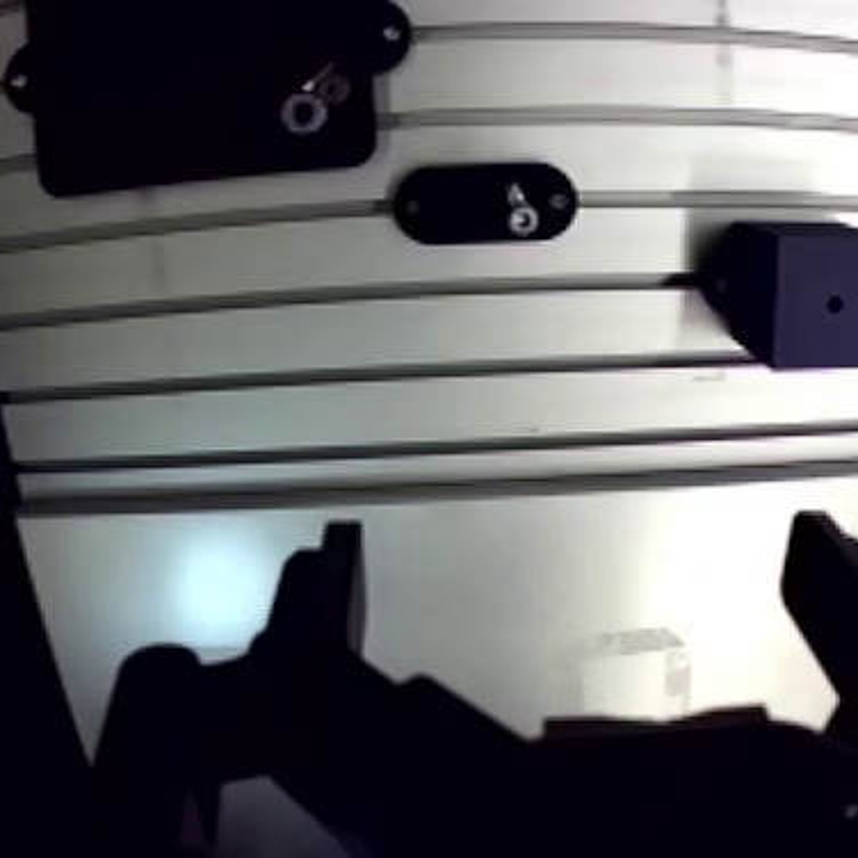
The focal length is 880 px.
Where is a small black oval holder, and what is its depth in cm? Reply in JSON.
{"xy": [480, 204], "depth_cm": 48.0}
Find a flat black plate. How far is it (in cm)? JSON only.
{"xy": [204, 94], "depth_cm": 46.1}
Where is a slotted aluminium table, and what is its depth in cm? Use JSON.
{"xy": [373, 400], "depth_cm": 53.4}
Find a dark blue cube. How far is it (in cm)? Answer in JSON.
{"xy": [806, 293], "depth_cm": 43.9}
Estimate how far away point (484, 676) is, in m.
0.604
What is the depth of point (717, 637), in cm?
58.9
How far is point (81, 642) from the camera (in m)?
0.581
